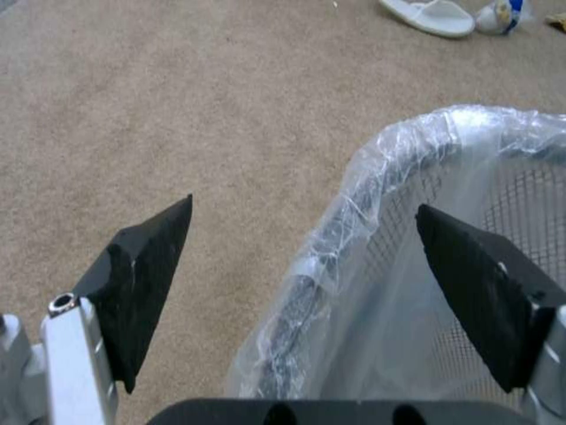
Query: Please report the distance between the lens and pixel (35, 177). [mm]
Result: About 408 mm
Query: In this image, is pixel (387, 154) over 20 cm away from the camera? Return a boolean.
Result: False
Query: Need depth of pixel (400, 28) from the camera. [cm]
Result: About 73.5 cm
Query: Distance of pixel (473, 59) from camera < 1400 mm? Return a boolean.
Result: True
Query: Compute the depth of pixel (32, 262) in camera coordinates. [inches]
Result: About 13.7 in
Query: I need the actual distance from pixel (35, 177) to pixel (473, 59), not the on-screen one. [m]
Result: About 0.910 m
